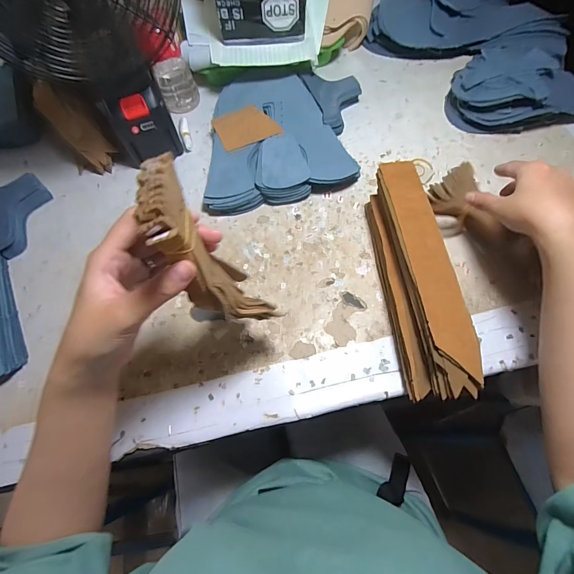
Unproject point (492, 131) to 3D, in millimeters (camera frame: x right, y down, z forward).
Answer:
(293, -222, 485)

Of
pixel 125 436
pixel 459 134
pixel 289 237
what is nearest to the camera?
pixel 125 436

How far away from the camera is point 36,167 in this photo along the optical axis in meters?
0.516

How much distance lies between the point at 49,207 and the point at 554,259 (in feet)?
1.994

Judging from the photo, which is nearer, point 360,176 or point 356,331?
point 356,331

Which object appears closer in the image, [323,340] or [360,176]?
[323,340]

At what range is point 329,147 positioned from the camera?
1.549 ft

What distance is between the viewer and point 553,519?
0.869ft

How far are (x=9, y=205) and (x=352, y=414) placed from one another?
58.3cm

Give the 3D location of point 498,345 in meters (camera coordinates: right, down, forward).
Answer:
(0.232, 0.065, 0.373)

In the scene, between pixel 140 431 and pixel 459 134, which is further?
pixel 459 134

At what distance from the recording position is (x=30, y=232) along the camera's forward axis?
47.2 centimetres

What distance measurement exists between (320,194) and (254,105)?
180 mm

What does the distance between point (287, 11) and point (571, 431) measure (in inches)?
23.27

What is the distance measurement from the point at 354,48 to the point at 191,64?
283 mm

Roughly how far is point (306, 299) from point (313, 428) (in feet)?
0.809

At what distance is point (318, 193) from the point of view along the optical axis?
1.560ft

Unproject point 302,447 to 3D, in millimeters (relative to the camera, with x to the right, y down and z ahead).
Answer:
(24, 254, 537)

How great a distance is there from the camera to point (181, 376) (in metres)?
0.382

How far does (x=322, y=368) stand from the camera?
376 millimetres

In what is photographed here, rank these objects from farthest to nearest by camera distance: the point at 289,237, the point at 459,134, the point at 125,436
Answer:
the point at 459,134 → the point at 289,237 → the point at 125,436

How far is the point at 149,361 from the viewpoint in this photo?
15.30 inches

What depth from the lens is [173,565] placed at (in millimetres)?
214
